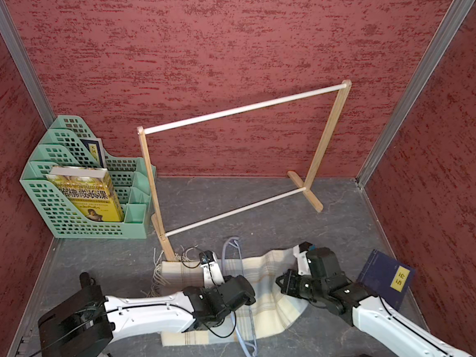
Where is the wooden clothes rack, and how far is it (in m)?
(306, 184), 1.162 m
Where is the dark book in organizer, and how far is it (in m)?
(95, 145), 1.103 m
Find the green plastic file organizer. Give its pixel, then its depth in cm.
(80, 191), 90.1 cm
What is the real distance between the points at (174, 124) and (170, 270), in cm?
45.3
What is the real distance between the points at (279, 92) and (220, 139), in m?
0.26
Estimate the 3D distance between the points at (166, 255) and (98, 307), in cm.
51.7
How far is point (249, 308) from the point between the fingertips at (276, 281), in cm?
11.3
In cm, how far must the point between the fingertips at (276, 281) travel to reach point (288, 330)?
13.6
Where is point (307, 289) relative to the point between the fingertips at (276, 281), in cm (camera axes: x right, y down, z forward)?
4.4, -1.5, -13.5
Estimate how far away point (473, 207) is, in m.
0.76
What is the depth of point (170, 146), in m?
1.16
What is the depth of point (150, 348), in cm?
82.0
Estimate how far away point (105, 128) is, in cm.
109.1
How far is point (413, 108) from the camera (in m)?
0.98
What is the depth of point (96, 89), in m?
0.97
